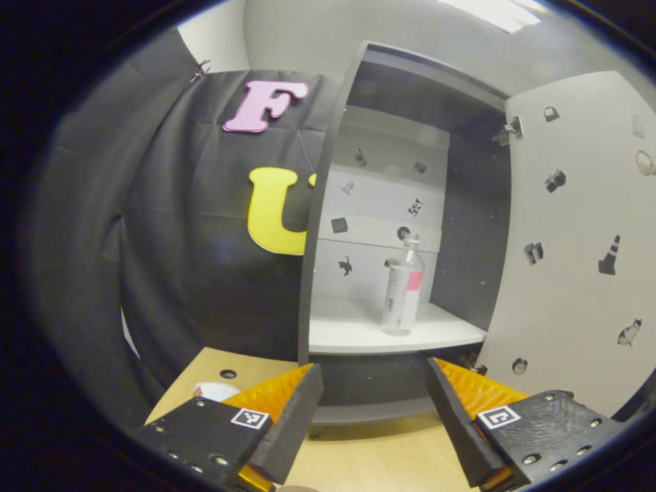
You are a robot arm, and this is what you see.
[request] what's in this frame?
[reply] A fisheye view past two gripper fingers toward an open grey cabinet with a clear bottle inside, next to a black curtain with letters on it.
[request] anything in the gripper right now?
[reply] No, it's empty
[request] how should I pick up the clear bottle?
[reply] Grip it gently around the body, keep it upright, and avoid bumping the cabinet walls on the way out.
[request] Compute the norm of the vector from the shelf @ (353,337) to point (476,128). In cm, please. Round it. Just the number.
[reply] 66
